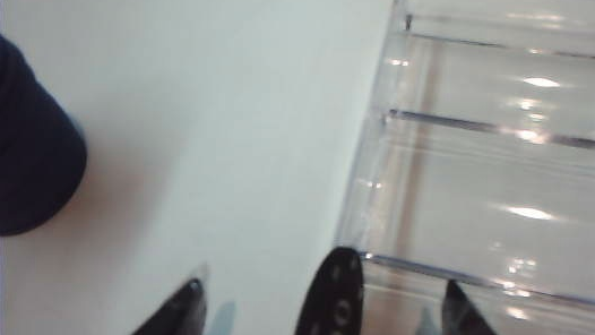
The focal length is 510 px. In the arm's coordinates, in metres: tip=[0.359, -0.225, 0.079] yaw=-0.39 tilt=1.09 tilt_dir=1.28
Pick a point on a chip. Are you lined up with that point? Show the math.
Chip: pixel (333, 312)
Spot straight below the gripper: (326, 305)
Error right in the picture ≈ 0.000 m
Error up in the picture ≈ 0.000 m
Picture right, in the arm's axes = (cos(yaw), sin(yaw)) = (cos(-0.39), sin(-0.39)) = (0.925, -0.380)
Picture up, in the arm's axes = (-sin(yaw), cos(yaw)) = (0.380, 0.925)
Move = error right · picture right + error up · picture up = 0.000 · (0.925, -0.380) + 0.000 · (0.380, 0.925) = (0.000, 0.000) m
New position = tip + move = (0.359, -0.225) + (0.000, 0.000) = (0.359, -0.225) m
Length of the move = √(0.000² + 0.000²) = 0.000 m
Lined up (within 0.02 m)? 0.000 < 0.02, so yes
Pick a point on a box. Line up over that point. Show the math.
Box: pixel (531, 161)
Spot straight below the gripper: (326, 305)
Error right in the picture ≈ 0.047 m
Error up in the picture ≈ 0.045 m
Picture right, in the arm's axes = (cos(yaw), sin(yaw)) = (cos(-0.39), sin(-0.39)) = (0.925, -0.380)
Picture up, in the arm's axes = (-sin(yaw), cos(yaw)) = (0.380, 0.925)
Move = error right · picture right + error up · picture up = 0.047 · (0.925, -0.380) + 0.045 · (0.380, 0.925) = (0.061, 0.024) m
New position = tip + move = (0.359, -0.225) + (0.061, 0.024) = (0.420, -0.201) m
Length of the move = √(0.061² + 0.024²) = 0.066 m
Lined up to begin with (within 0.02 m)? 0.066 ≥ 0.02, so no
